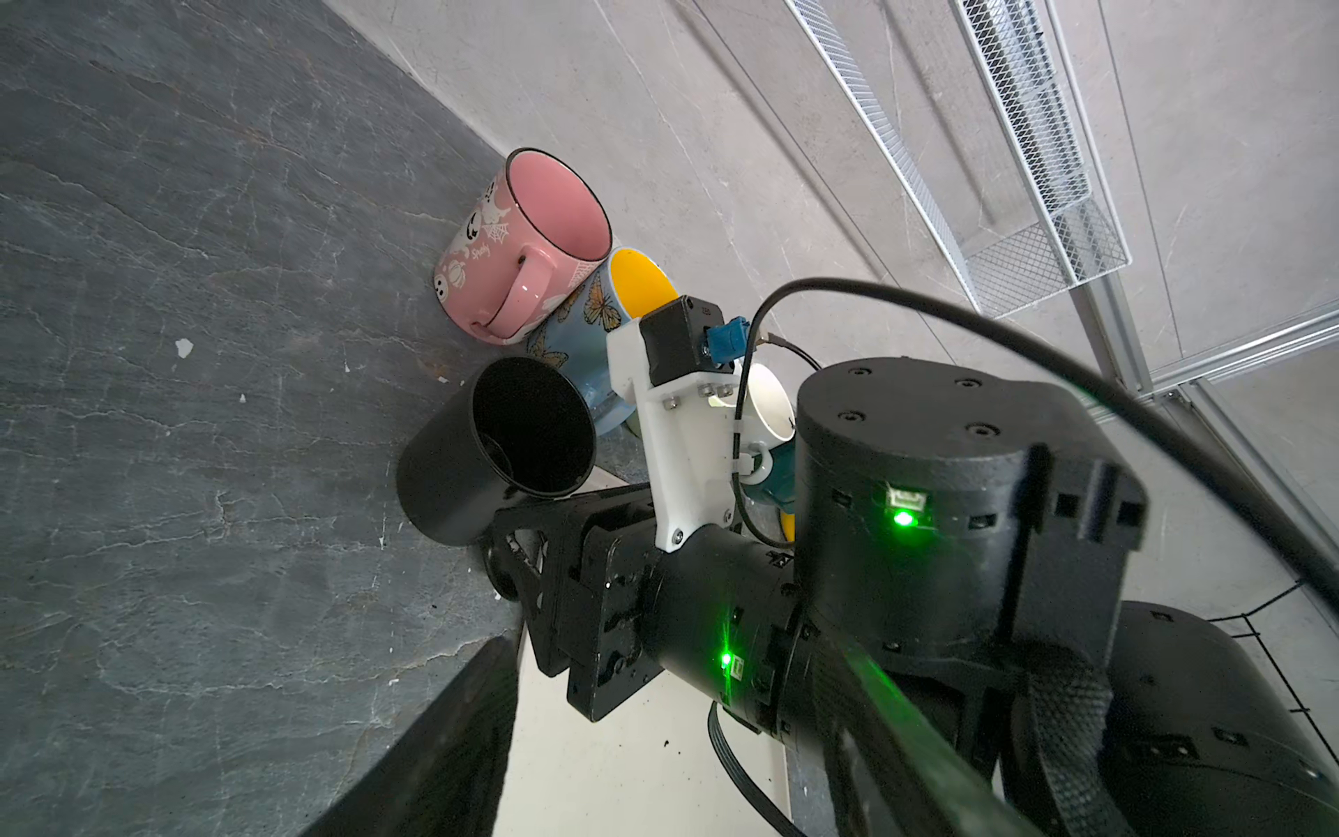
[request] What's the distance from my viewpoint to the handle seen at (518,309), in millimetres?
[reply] 315 millimetres
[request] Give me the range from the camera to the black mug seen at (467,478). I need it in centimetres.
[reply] 24 centimetres
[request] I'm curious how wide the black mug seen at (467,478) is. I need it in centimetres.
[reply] 6 centimetres
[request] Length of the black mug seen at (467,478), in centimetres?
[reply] 12 centimetres
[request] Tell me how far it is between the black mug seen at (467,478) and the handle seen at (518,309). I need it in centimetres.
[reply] 12 centimetres
